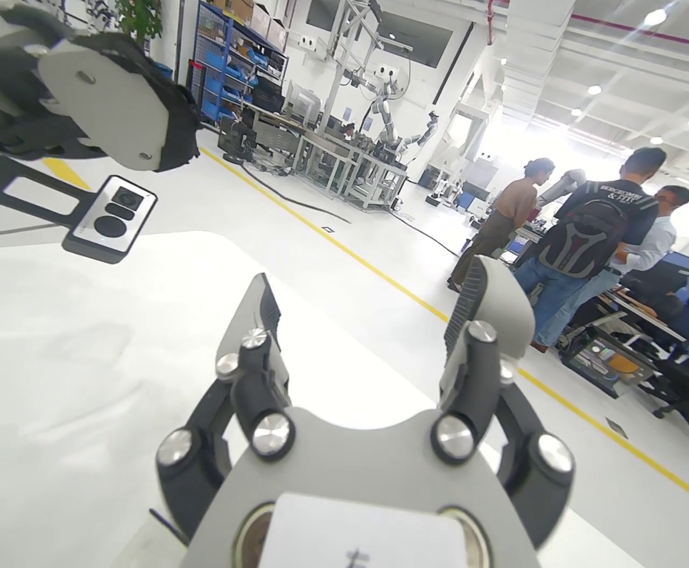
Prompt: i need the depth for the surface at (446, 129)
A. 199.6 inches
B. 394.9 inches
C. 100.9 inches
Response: A

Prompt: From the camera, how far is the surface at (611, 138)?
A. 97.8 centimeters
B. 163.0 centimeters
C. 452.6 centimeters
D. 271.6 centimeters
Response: C

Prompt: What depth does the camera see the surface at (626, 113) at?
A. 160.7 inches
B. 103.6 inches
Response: A

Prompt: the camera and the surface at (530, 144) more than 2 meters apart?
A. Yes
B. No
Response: A

